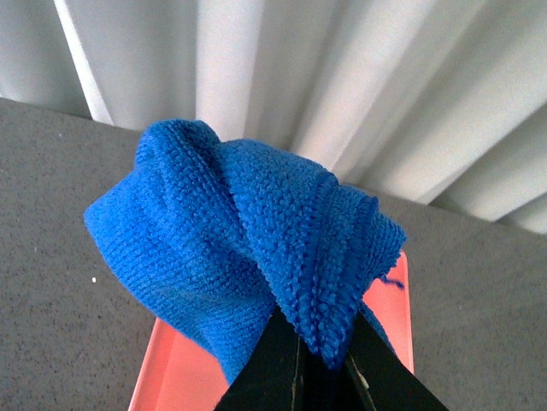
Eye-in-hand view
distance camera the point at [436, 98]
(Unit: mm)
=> about 431 mm
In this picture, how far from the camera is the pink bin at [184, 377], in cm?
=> about 37.4 cm
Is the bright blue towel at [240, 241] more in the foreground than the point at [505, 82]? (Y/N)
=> Y
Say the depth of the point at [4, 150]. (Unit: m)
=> about 0.476 m
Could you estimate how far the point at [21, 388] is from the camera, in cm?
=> about 34.3 cm
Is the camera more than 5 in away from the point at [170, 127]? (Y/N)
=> N
